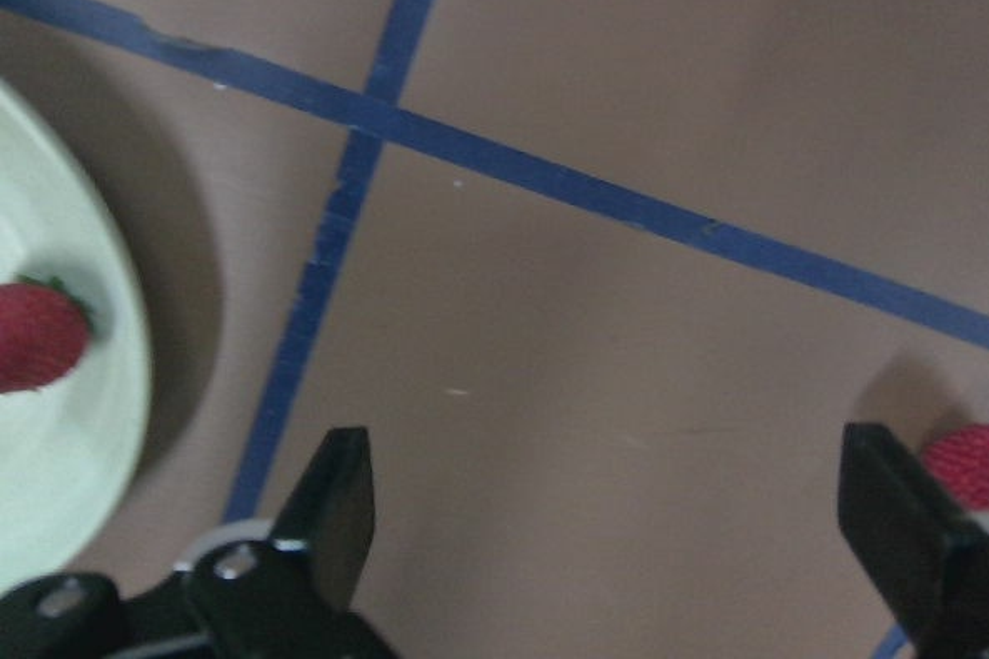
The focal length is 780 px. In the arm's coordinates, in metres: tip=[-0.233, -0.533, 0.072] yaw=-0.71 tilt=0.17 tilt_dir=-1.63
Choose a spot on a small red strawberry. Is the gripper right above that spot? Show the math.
Small red strawberry: pixel (976, 462)
Where the gripper would land: (564, 299)
Offset right in the picture: about 0.120 m
Offset up in the picture: about -0.048 m
Picture right, in the arm's axes = (cos(yaw), sin(yaw)) = (cos(-0.71), sin(-0.71)) = (0.758, -0.652)
Picture up, in the arm's axes = (-sin(yaw), cos(yaw)) = (0.652, 0.758)
Move = offset right * picture right + offset up * picture up = 0.120 * (0.758, -0.652) + (-0.048) * (0.652, 0.758) = (0.060, -0.115) m
Goal = tip + move = (-0.233, -0.533) + (0.060, -0.115) = (-0.173, -0.648) m
Length of the move = sqrt(0.060^2 + (-0.115)^2) = 0.130 m
Lined up (within 0.02 m)? 0.130 >= 0.02, so no
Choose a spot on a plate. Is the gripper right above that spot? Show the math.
Plate: pixel (72, 434)
Where the gripper would land: (564, 299)
Offset right in the picture: about -0.145 m
Offset up in the picture: about -0.032 m
Picture right, in the arm's axes = (cos(yaw), sin(yaw)) = (cos(-0.71), sin(-0.71)) = (0.758, -0.652)
Picture up, in the arm's axes = (-sin(yaw), cos(yaw)) = (0.652, 0.758)
Move = offset right * picture right + offset up * picture up = -0.145 * (0.758, -0.652) + (-0.032) * (0.652, 0.758) = (-0.131, 0.070) m
Goal = tip + move = (-0.233, -0.533) + (-0.131, 0.070) = (-0.364, -0.463) m
Length of the move = sqrt((-0.131)^2 + 0.070^2) = 0.149 m
Lined up (within 0.02 m)? 0.149 >= 0.02, so no
